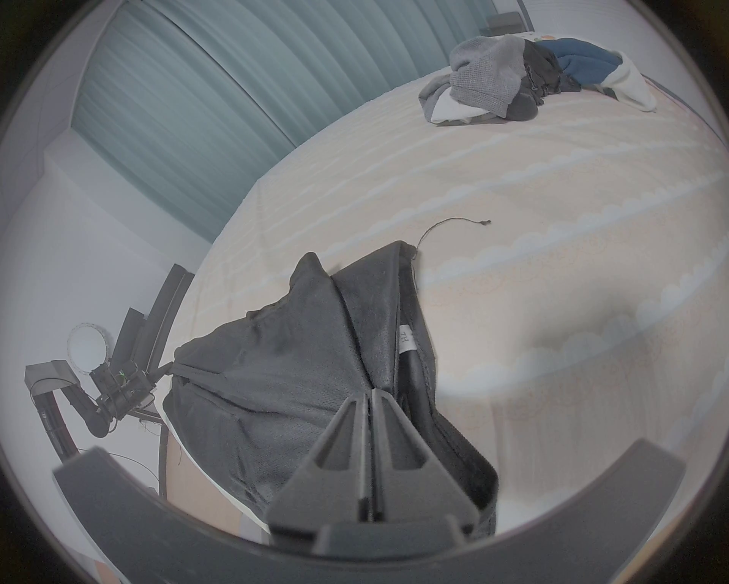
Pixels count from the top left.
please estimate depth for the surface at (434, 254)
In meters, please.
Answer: About 0.149 m
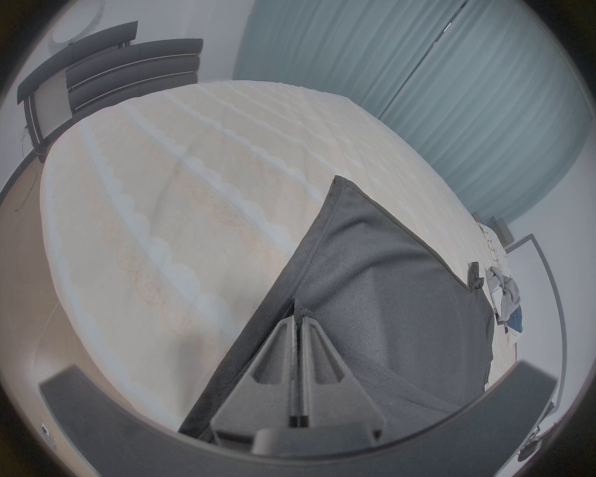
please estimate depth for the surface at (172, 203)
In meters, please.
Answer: About 0.110 m
